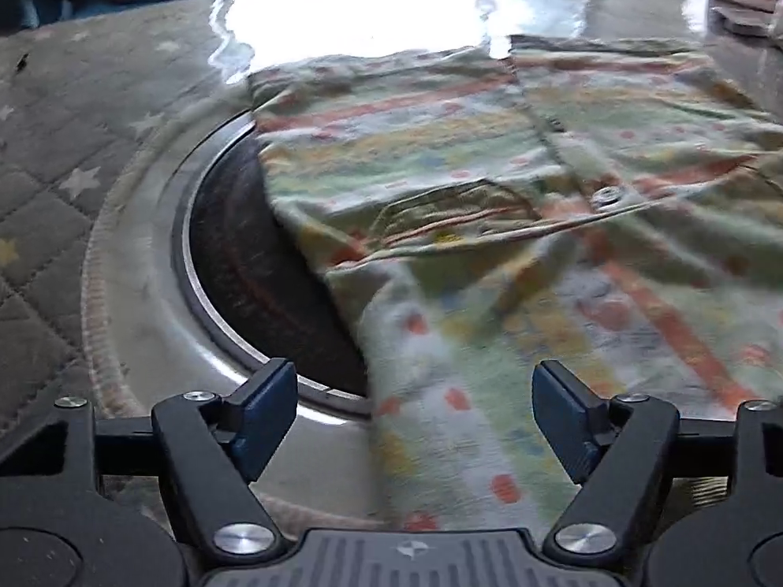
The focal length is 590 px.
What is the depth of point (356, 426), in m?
0.189
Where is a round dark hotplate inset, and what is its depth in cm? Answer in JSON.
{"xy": [251, 278], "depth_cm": 23.9}
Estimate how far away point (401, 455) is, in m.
0.165
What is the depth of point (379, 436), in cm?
17.4
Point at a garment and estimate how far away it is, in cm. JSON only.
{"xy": [628, 210], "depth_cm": 24.6}
